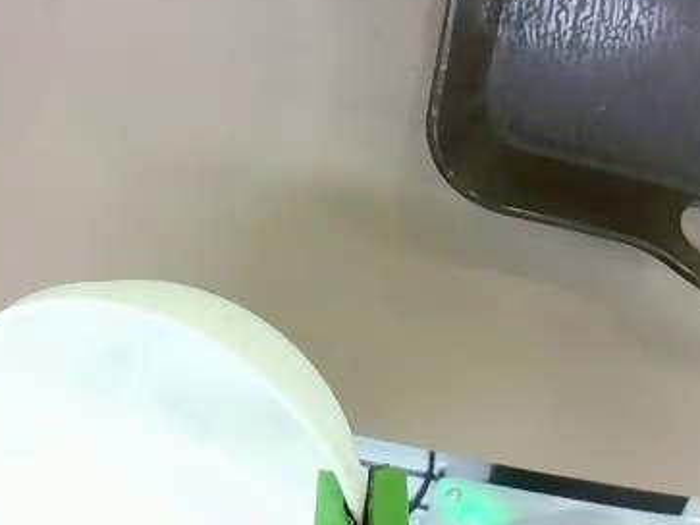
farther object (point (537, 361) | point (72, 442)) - Point (537, 361).
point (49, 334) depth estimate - 147 millimetres.
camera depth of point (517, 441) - 308 millimetres.
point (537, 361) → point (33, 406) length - 210 millimetres.
